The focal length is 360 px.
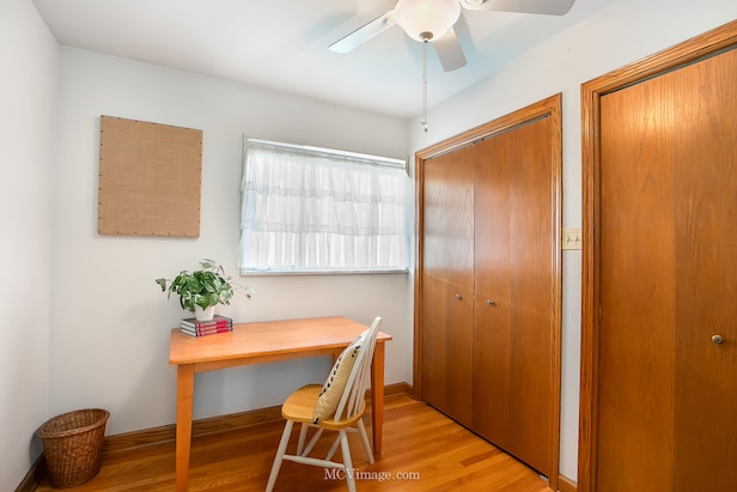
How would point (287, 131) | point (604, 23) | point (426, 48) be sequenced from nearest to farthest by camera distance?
1. point (604, 23)
2. point (426, 48)
3. point (287, 131)

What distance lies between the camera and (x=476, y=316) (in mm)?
2446

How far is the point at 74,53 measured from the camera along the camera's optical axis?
212cm

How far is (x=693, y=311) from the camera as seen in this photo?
1.41 m

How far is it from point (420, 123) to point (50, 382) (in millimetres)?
3072

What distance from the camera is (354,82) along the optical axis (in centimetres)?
249

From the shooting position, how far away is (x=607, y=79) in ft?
5.51

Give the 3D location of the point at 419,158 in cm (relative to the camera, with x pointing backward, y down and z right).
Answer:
(-305, -74, 43)

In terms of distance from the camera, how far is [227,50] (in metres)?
2.12

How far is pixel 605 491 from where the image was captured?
66.1 inches

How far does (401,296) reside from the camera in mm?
3181

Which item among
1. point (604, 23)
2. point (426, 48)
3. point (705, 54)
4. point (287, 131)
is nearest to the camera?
point (705, 54)

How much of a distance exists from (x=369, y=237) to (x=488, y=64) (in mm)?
1499

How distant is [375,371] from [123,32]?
2361 millimetres

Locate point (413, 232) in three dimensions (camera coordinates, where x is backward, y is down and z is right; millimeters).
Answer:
(-3131, -114, 392)

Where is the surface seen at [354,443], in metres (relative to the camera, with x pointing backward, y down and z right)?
(-2.33, 1.28, -0.09)

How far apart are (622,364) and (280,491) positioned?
1.78 metres

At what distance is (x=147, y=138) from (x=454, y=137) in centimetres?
205

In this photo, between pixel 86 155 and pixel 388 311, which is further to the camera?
pixel 388 311

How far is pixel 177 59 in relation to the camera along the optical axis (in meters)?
2.22

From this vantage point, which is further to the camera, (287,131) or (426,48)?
(287,131)

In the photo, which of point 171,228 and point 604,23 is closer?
point 604,23

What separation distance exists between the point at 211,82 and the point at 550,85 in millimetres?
2146
